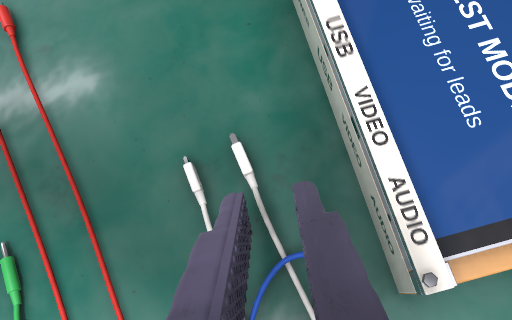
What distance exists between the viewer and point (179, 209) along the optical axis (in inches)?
11.86

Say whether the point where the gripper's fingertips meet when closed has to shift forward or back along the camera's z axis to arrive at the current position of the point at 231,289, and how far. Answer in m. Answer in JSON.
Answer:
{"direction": "back", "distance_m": 0.083}

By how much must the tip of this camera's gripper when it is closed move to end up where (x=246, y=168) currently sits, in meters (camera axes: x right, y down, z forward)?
(-0.015, -0.019, 0.082)

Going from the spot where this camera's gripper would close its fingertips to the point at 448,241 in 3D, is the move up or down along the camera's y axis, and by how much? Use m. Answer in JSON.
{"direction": "down", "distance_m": 0.020}

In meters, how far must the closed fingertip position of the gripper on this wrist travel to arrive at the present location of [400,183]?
0.078

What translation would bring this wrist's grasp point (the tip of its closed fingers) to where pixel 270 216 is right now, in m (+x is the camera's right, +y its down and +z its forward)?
(0.002, 0.016, 0.085)

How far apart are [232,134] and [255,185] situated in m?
0.043

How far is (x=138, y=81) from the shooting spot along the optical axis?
341 mm

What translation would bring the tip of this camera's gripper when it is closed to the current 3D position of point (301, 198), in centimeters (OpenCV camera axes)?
(1.2, -0.8, -2.7)

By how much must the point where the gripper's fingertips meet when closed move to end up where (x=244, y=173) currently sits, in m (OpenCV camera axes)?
(-0.017, -0.016, 0.082)

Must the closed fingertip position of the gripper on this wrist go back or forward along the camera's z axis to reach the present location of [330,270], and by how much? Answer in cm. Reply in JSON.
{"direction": "back", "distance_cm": 9.1}

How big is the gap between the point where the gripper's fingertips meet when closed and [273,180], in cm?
9.4

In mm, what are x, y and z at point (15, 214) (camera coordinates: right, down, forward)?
(-191, 43, 315)

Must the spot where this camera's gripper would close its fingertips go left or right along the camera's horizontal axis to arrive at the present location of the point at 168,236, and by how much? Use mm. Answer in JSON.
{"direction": "left", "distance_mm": 74}

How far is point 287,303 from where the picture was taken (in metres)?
0.272

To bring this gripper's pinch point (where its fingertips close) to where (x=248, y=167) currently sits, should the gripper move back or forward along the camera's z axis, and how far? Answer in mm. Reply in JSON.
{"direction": "forward", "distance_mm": 82}

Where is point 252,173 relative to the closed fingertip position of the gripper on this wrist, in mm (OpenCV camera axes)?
(-11, -15, 86)

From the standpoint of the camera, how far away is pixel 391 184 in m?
0.227
